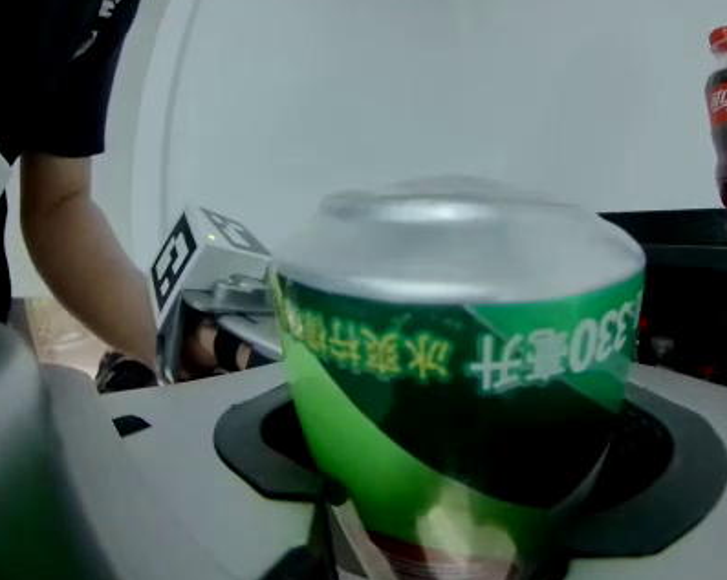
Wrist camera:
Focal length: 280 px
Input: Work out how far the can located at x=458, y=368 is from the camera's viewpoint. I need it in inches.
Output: 2.7 in or so.
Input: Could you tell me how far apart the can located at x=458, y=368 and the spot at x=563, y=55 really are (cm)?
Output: Straight line: 77.3 cm.
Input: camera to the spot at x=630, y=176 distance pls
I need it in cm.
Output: 34.6 cm or so.
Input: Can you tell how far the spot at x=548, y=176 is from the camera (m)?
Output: Around 0.528 m.
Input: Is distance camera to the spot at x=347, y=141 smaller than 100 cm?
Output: Yep.
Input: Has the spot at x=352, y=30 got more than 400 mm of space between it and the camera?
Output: Yep.
